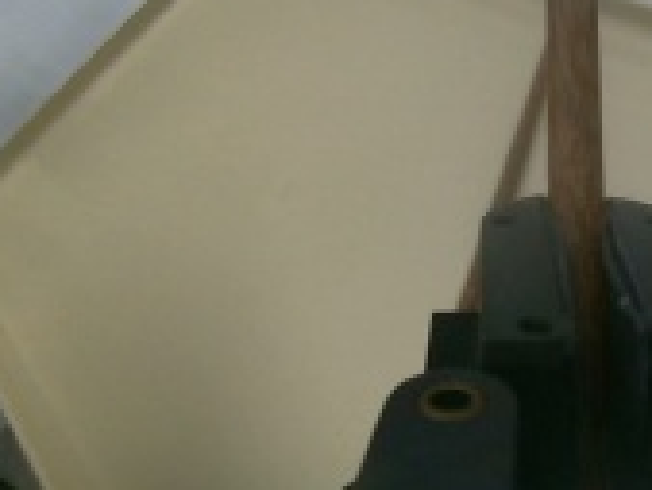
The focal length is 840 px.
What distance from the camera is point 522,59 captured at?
1.025 ft

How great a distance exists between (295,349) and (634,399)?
9.11 inches

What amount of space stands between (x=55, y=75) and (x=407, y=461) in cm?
50.8

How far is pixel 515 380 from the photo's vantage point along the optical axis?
3.00 inches

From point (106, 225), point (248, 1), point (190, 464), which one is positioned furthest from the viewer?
point (248, 1)

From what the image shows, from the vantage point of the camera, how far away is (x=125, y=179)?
1.397 ft

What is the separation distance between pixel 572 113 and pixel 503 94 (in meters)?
0.21

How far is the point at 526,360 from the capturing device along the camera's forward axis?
0.08 metres

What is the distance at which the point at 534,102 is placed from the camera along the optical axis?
0.30 m

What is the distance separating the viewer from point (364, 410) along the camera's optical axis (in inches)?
10.79

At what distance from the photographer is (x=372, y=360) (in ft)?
0.93

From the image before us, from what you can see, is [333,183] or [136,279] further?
[136,279]

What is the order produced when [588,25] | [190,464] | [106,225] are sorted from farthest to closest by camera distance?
1. [106,225]
2. [190,464]
3. [588,25]

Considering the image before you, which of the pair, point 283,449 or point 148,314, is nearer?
point 283,449

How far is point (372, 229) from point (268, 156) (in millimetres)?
79

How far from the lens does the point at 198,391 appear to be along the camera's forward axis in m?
0.32

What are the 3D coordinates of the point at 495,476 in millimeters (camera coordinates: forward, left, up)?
(61, -13, -17)

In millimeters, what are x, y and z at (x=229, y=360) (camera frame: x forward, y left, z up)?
(322, 33, -42)

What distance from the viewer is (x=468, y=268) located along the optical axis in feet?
0.91

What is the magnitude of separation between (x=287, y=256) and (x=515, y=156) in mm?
97

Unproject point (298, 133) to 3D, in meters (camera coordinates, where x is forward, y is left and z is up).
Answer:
(0.368, 0.010, 0.048)

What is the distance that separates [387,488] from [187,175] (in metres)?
0.35

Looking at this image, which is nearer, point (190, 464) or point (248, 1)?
point (190, 464)
